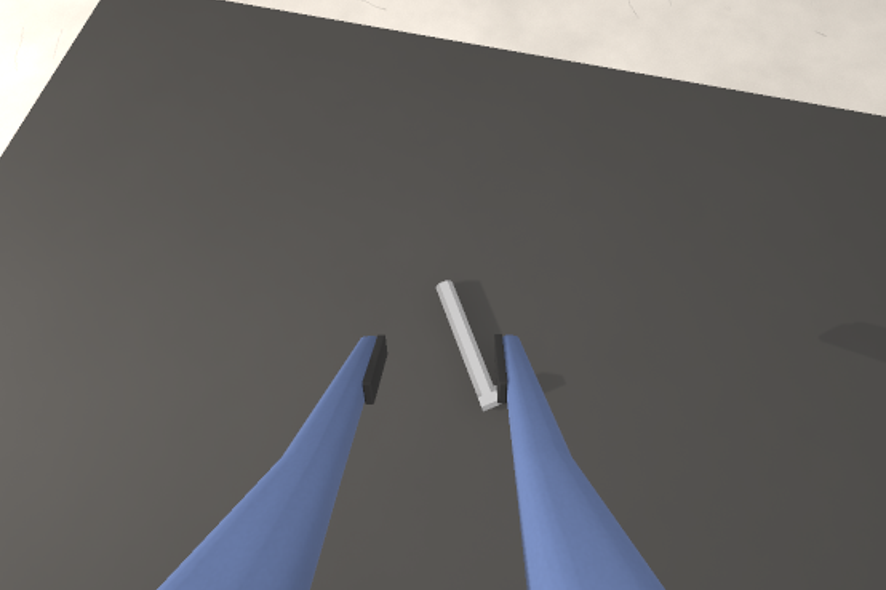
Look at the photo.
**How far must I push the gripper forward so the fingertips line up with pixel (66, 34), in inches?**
8.2 in

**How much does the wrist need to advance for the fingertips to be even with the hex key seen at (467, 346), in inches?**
2.2 in

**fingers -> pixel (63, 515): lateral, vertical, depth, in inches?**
7.0 in to the left / 4.3 in down / 0.5 in forward

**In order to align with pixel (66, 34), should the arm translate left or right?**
left

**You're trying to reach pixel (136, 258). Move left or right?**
left

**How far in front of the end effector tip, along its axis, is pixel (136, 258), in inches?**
3.9 in

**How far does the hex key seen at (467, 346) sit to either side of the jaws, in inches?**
0.3 in to the right

